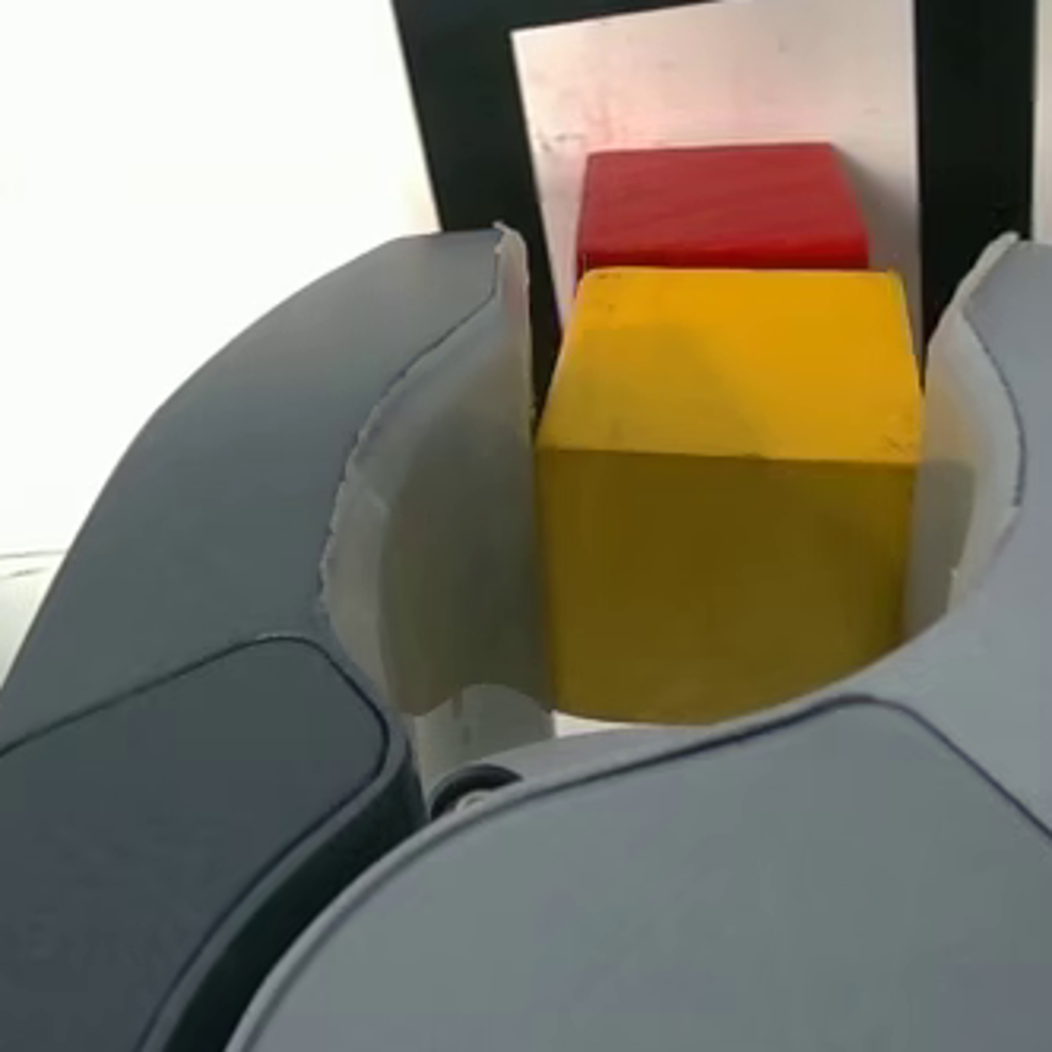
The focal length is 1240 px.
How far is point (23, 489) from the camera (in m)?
0.249
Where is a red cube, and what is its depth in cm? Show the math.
Pixel: (739, 204)
Opposite edges: (582, 214), (858, 204)
Size in the image = √((858 - 582)² + (214 - 204)²) = 276 px
True size ≈ 3.8 cm
Distance = focal length × true size / size in the image = 1240 × 3.8 / 276 = 17.1 cm
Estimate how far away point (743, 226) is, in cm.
16.5
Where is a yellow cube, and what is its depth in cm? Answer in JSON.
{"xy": [705, 546], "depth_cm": 12.2}
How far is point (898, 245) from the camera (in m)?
0.206
